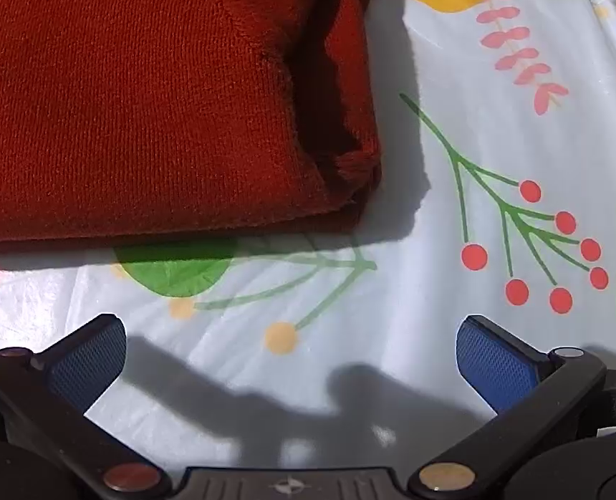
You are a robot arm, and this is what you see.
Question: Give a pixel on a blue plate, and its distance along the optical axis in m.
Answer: not found

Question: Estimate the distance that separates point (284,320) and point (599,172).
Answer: 0.184 m

